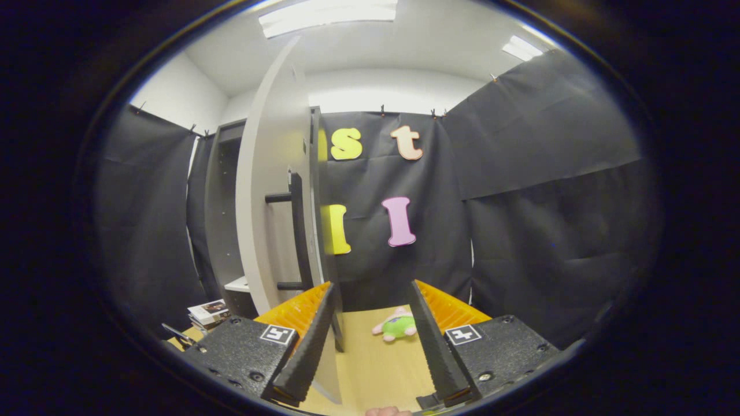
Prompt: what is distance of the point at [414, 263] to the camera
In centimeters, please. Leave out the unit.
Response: 85

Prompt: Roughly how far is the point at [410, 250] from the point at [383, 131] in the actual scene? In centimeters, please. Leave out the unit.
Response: 73

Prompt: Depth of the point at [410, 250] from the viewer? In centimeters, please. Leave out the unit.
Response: 86

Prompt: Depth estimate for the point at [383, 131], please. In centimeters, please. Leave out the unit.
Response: 94

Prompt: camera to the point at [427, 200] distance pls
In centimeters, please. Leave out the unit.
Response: 88

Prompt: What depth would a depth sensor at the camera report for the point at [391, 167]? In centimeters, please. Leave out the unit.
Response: 91

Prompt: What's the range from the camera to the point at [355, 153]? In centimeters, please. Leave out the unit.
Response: 91

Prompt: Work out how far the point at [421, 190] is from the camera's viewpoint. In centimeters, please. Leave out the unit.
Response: 88

